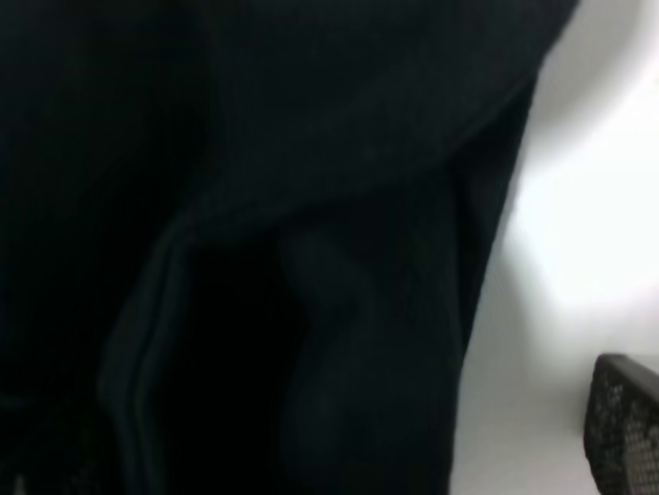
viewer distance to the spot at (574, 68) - 9.3 cm
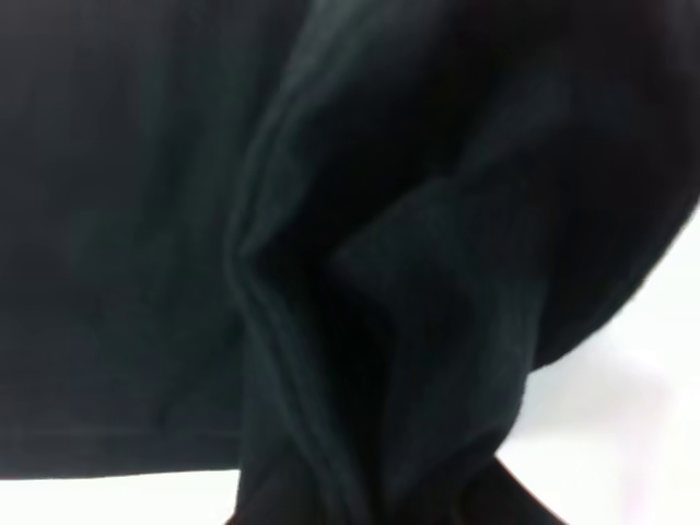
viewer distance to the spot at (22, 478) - 22.5 cm
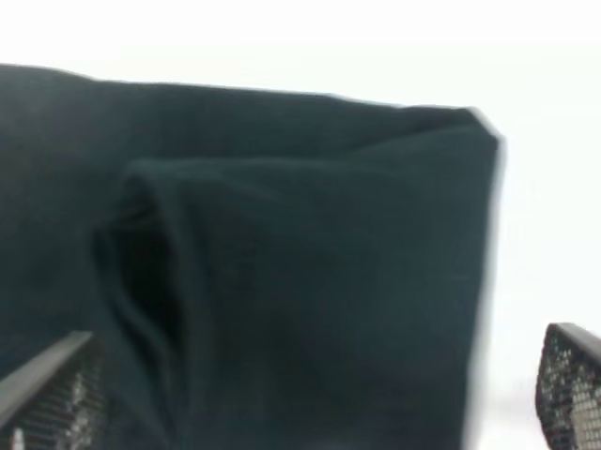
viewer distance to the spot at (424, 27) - 29.1 cm
